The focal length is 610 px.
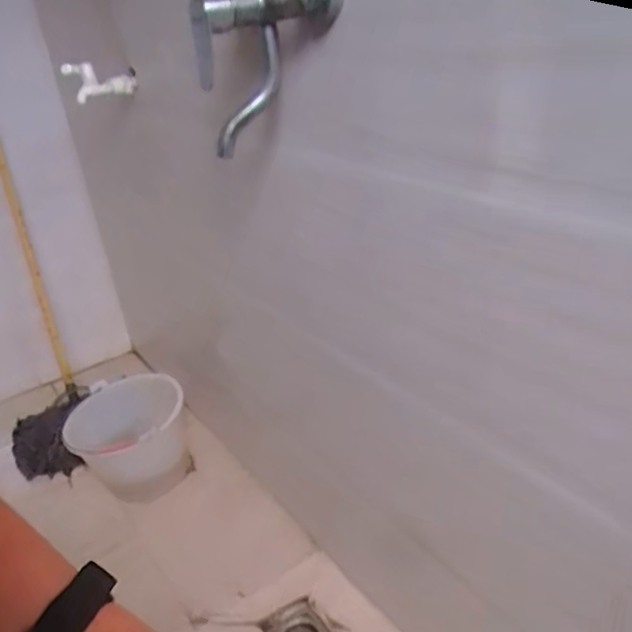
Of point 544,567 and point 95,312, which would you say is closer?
point 544,567

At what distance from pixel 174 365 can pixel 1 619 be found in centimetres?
153.4

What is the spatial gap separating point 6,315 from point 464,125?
1601 millimetres

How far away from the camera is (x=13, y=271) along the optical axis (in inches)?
69.04

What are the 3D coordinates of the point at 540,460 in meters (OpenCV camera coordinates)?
(0.242, 0.156, 0.666)

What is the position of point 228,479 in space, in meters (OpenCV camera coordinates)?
(-0.227, 0.423, 1.591)

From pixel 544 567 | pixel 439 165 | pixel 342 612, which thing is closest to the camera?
pixel 439 165

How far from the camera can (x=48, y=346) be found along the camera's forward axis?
1.817 metres

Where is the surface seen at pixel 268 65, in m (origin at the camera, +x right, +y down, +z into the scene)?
(-0.058, -0.304, 0.742)

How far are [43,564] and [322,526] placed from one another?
1.147 meters

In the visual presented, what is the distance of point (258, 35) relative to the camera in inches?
28.69

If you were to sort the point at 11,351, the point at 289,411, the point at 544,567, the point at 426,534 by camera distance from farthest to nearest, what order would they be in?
the point at 11,351 > the point at 289,411 > the point at 426,534 > the point at 544,567

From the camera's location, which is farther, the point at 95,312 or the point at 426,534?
the point at 95,312

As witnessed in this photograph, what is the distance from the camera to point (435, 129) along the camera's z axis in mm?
635

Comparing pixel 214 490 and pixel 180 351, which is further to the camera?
pixel 180 351

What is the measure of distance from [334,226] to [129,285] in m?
1.284

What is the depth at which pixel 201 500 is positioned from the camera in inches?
59.03

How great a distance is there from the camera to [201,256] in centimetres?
128.2

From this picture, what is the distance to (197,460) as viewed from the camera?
1684mm

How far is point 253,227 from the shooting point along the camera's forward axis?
1022mm

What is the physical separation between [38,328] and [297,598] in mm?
1104

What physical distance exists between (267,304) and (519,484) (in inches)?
20.01

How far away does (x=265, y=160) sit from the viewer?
92.9 centimetres
